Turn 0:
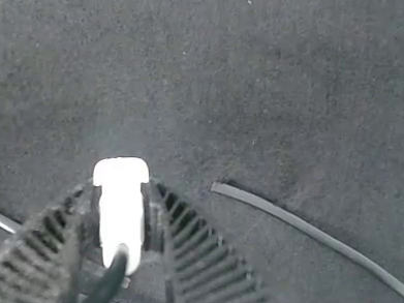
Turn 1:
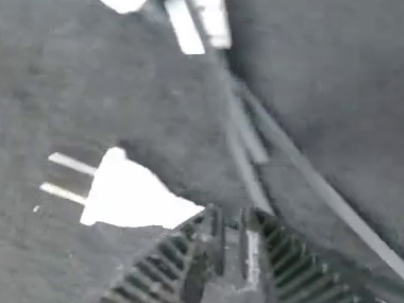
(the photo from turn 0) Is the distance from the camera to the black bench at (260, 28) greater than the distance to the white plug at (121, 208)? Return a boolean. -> True
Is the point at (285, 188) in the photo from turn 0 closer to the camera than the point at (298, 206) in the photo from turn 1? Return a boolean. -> False
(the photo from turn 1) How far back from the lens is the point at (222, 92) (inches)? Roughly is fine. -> 5 inches
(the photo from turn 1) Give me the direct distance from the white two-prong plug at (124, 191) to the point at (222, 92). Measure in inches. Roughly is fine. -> 2 inches
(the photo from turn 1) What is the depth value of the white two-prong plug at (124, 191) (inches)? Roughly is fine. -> 6 inches
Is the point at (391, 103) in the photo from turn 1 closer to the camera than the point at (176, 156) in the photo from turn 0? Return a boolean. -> True
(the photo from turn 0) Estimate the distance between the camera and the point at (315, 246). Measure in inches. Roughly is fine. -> 8 inches
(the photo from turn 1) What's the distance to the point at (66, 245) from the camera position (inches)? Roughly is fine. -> 7 inches
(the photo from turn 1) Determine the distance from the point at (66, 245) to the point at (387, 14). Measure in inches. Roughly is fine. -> 5 inches
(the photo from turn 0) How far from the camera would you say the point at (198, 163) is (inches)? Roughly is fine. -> 8 inches
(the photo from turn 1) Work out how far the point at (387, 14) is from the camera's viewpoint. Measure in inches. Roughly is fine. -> 5 inches
